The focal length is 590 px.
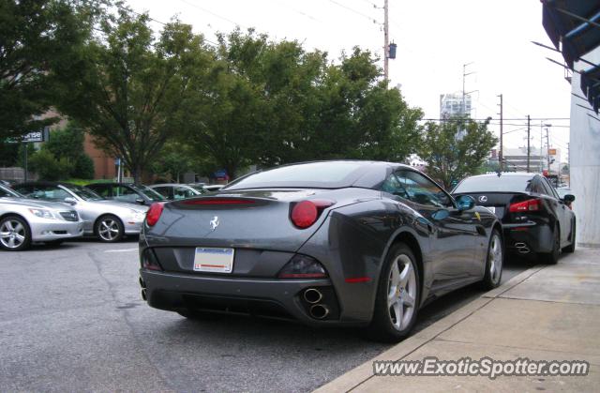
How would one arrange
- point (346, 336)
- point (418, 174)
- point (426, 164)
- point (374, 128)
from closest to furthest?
1. point (346, 336)
2. point (418, 174)
3. point (374, 128)
4. point (426, 164)

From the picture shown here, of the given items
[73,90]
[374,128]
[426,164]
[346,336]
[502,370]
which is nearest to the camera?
[502,370]

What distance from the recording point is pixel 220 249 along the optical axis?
4070 mm

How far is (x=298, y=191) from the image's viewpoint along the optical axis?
4.36m

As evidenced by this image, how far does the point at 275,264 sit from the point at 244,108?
1979cm

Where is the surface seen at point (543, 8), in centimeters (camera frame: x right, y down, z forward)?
(335, -258, 812)

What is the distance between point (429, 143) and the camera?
38.6 meters

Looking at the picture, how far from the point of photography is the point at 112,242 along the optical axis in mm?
12969

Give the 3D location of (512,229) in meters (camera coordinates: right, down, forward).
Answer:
(3.07, 0.47, 8.53)

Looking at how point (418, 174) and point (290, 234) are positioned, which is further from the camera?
point (418, 174)

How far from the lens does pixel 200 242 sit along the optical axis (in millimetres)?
4145

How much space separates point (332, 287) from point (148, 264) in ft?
4.84

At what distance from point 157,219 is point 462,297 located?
11.6 feet

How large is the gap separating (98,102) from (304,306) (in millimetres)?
16579

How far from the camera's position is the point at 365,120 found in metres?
27.2

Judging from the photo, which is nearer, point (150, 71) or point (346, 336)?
point (346, 336)

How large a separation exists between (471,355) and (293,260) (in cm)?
134

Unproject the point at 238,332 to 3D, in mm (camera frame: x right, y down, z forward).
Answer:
(-496, 1097, 4758)

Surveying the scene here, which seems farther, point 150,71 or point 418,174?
point 150,71

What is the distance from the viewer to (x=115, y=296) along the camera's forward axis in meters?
6.28

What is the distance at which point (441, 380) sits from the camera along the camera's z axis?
349cm

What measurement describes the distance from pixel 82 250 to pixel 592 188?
10944mm

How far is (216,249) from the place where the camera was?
4086 millimetres
